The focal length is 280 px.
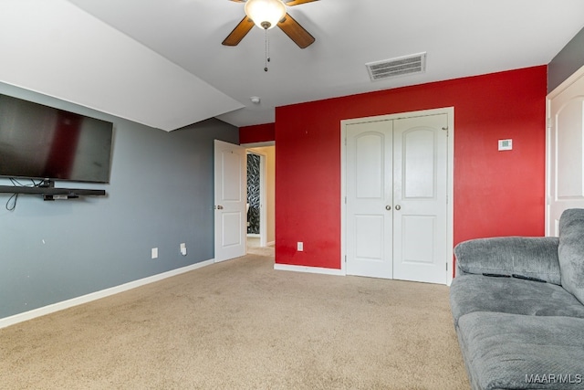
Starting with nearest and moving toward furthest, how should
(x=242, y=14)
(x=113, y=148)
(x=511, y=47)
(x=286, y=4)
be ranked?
(x=286, y=4) < (x=242, y=14) < (x=511, y=47) < (x=113, y=148)

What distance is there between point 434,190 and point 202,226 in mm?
3240

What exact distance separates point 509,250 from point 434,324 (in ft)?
2.61

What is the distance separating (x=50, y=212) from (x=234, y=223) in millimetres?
2628

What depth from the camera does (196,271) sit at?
3936 mm

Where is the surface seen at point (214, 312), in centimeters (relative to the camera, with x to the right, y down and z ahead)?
(-67, 102, 245)

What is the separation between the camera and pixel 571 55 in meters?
2.36

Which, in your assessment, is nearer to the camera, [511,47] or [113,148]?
[511,47]

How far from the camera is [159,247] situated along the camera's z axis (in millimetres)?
3588

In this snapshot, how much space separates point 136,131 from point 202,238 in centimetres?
178

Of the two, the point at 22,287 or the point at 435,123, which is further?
the point at 435,123

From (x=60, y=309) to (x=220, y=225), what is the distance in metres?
2.27

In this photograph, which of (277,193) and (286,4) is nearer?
(286,4)

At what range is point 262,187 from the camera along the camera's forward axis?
6.12m

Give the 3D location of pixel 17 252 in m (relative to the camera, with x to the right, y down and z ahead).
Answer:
(-2.26, 0.47, 2.32)

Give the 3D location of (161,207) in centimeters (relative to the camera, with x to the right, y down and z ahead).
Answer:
(-169, 17, 365)

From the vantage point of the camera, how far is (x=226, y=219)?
4.68 meters

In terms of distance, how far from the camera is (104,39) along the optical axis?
7.18 feet

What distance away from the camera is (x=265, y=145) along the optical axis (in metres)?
5.07

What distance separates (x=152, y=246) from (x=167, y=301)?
101 cm

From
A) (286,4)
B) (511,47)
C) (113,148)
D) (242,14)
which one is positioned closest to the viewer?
(286,4)

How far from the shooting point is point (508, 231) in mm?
2945

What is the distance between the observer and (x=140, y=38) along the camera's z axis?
2.29 metres
